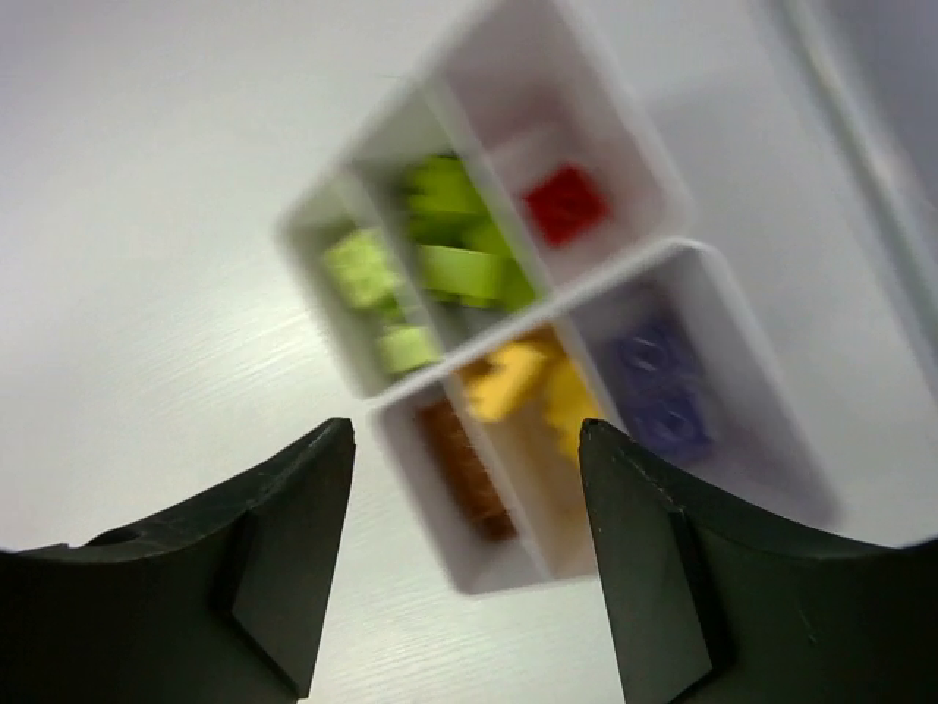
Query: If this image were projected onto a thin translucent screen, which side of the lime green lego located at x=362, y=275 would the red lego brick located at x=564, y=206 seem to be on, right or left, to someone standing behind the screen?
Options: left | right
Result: left
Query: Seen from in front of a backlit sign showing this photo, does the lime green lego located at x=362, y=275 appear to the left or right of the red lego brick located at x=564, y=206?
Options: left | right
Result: left
